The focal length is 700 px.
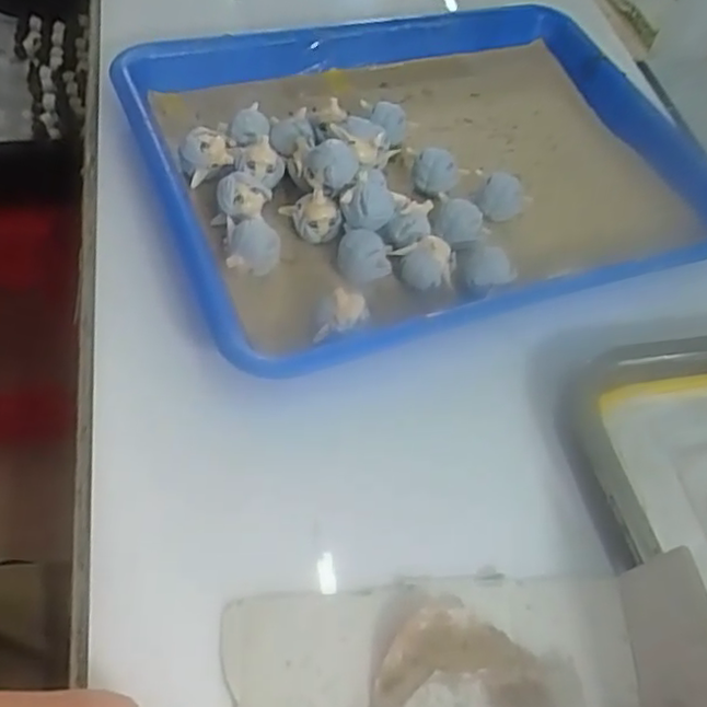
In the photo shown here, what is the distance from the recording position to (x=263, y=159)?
384 millimetres

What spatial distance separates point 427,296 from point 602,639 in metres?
0.179

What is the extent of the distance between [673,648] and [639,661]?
1.9 centimetres

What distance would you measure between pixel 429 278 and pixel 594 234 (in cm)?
12.4

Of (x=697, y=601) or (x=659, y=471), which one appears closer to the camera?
(x=697, y=601)

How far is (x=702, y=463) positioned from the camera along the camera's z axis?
13.59 inches

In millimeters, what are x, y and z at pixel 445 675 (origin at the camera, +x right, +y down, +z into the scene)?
(35, 123, 267)

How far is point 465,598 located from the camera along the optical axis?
0.286m

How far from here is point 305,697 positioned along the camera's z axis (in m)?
0.258

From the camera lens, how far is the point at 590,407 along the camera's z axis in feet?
1.126

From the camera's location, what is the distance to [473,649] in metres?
0.273

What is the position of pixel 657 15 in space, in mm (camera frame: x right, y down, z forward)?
(234, -260, 538)

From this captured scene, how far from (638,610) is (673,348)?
0.141 m

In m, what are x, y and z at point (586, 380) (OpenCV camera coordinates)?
(0.116, 0.013, 0.348)

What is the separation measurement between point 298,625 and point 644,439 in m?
0.191

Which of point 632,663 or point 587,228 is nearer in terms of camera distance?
point 632,663

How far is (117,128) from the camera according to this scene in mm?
385

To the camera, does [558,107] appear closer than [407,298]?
No

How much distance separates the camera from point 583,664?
27.9 centimetres

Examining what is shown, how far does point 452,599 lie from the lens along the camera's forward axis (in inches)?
11.15

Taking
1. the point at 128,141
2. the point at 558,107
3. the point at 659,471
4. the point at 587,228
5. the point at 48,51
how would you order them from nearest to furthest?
the point at 659,471
the point at 128,141
the point at 587,228
the point at 558,107
the point at 48,51

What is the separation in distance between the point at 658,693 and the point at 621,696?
0.014 m

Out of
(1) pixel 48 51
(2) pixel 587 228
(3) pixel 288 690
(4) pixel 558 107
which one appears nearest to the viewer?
(3) pixel 288 690
